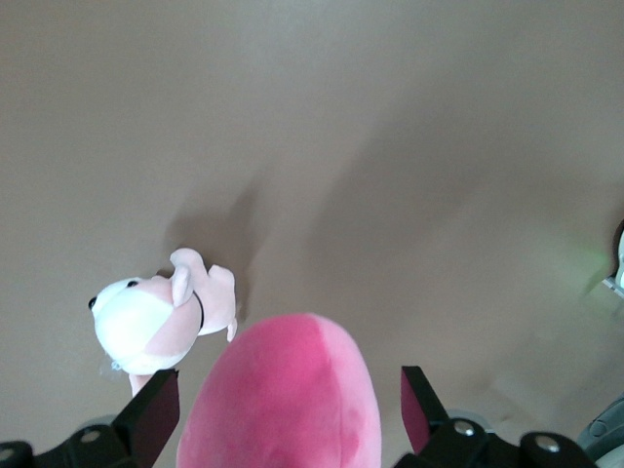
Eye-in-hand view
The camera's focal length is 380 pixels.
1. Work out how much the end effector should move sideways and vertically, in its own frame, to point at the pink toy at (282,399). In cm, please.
0.9 cm left, 5.6 cm down
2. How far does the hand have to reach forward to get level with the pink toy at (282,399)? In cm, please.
7.5 cm
